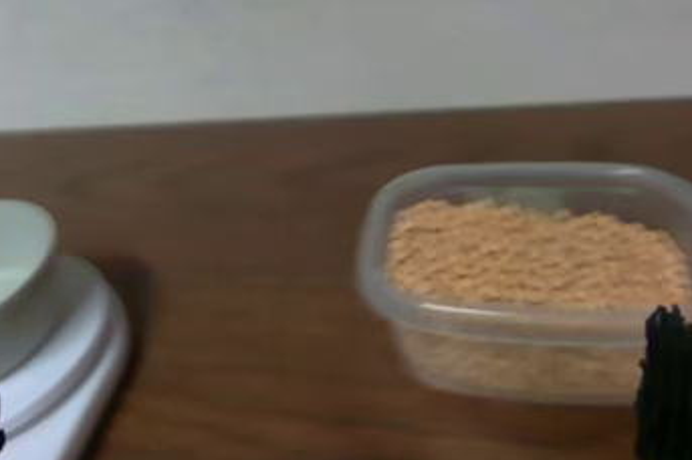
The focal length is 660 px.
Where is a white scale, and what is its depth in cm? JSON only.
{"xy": [57, 388], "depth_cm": 31.7}
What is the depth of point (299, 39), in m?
0.58
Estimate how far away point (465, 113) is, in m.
0.57
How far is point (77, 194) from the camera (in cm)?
55.2
